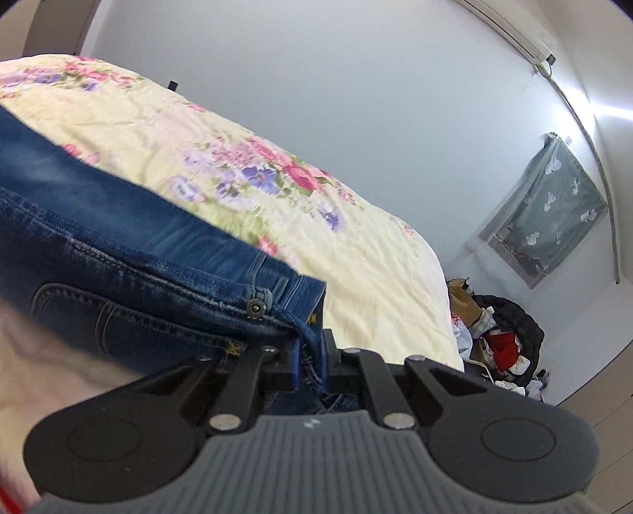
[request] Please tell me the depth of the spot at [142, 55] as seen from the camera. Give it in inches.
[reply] 69.4 inches.
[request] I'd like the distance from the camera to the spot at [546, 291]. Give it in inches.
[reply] 78.7 inches, roughly.
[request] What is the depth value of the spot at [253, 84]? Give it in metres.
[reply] About 1.765 metres.
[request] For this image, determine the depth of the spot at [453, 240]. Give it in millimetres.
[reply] 2046 millimetres, roughly.
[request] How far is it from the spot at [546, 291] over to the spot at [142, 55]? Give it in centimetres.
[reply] About 409.9 centimetres apart.
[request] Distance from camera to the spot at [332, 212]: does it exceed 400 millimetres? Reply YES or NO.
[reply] YES.
